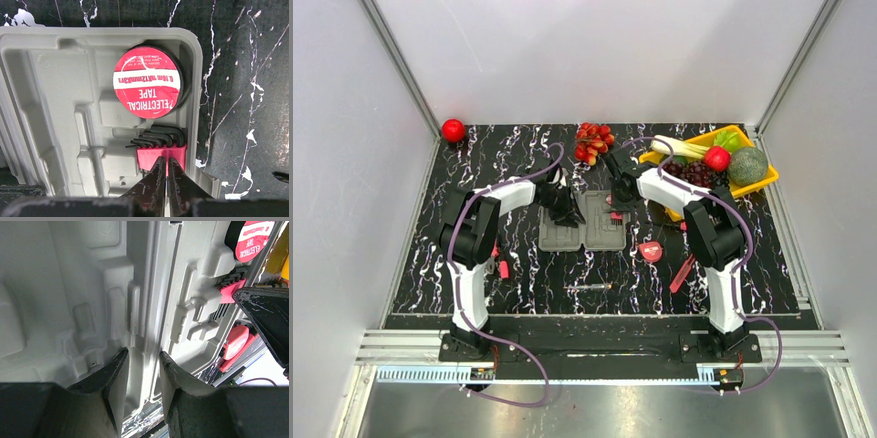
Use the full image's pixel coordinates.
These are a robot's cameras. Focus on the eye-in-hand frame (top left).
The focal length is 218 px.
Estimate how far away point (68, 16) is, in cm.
13.3
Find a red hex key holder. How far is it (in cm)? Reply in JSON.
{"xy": [152, 152], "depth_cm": 15.0}
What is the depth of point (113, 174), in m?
0.162
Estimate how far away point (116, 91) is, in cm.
13.1
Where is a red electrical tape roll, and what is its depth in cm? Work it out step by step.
Pixel: (147, 82)
Edges: (147, 46), (147, 118)
Size in the image = 118 - 46 = 72 px
True size ~ 4.1 cm
Depth = focal length * true size / size in the image = 218 * 4.1 / 72 = 12.4 cm
